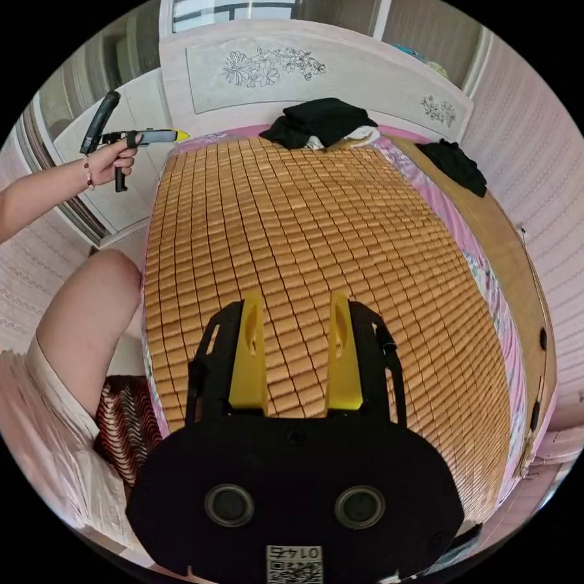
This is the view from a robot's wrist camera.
line length the surface at (162,221) to the surface at (300,314): 0.406 meters.
lens-to-surface at (162,221) distance: 0.372 meters.
nearest pick (the surface at (195,292), the surface at (248,438)): The surface at (248,438).
farther one between the surface at (155,335) and the surface at (193,244): The surface at (193,244).
the surface at (292,216) camera distance: 0.390 meters.
estimated depth of the surface at (300,314): 0.311 meters.
